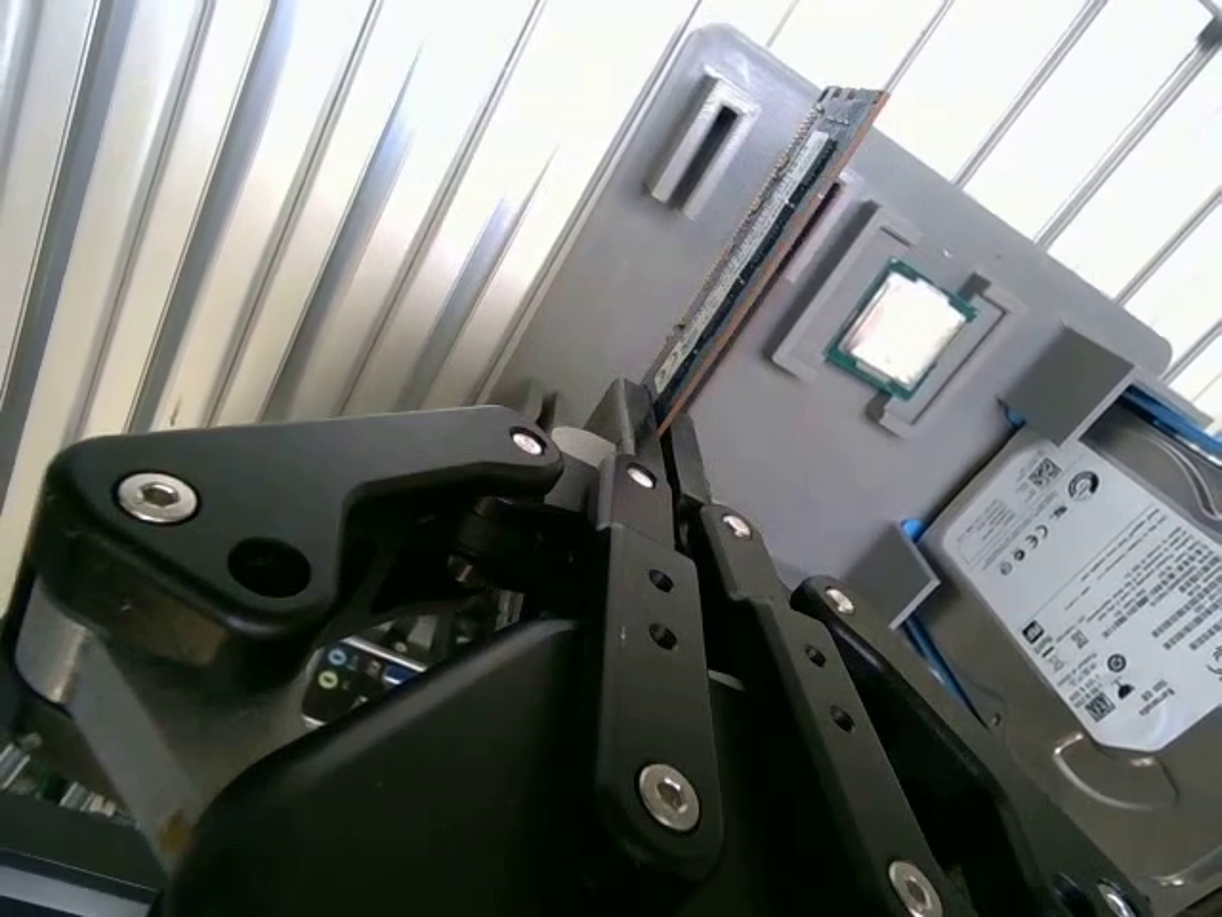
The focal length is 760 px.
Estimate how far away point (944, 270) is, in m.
0.248
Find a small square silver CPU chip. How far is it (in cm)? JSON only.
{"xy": [902, 325], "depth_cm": 24.6}
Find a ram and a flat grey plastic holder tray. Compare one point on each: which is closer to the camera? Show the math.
Ram: pixel (753, 239), depth ≈ 14.4 cm
Flat grey plastic holder tray: pixel (800, 486), depth ≈ 28.7 cm
Compare the depths: 14.4 < 28.7
Closer to the camera: ram
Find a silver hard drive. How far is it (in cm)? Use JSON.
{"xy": [1089, 575], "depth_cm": 22.4}
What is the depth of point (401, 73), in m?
0.222
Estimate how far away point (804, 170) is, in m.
0.137
